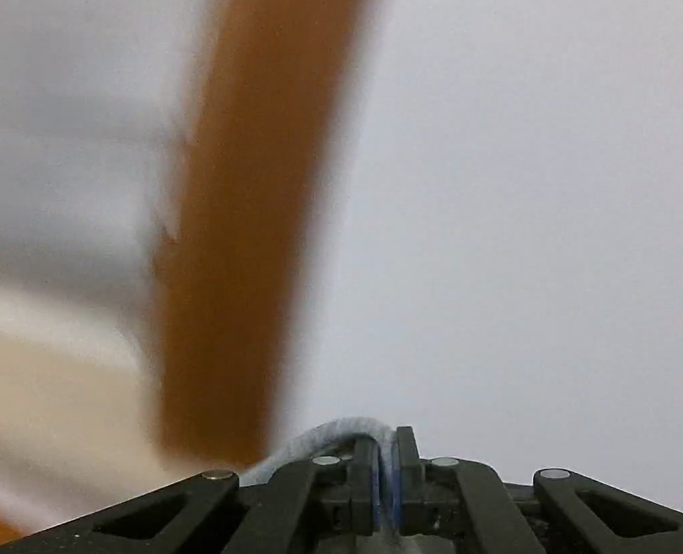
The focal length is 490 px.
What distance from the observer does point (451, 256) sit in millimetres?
229

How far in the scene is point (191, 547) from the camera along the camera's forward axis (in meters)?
0.07

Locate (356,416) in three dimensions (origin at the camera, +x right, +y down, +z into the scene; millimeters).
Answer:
(7, 69, 247)

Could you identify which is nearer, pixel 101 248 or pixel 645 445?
pixel 645 445

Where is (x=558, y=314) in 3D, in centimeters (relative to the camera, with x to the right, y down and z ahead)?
(10.2, 1.6, 22.5)

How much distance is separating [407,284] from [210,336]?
0.10 meters

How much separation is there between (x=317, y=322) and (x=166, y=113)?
0.571 feet

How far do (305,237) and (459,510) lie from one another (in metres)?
0.16

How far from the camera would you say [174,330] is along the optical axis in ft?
0.78

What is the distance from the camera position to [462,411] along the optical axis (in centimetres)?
24.0

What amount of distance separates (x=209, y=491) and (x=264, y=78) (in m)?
0.17

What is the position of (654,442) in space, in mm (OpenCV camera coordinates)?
(168, 86, 226)

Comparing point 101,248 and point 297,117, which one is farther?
point 101,248

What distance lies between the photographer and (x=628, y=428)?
0.746 feet

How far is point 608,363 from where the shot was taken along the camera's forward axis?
225mm

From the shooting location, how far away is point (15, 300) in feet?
1.07

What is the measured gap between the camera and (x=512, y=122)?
21.4 centimetres

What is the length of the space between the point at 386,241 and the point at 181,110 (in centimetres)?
16.7

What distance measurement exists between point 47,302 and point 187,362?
0.580 ft

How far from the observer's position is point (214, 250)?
226mm
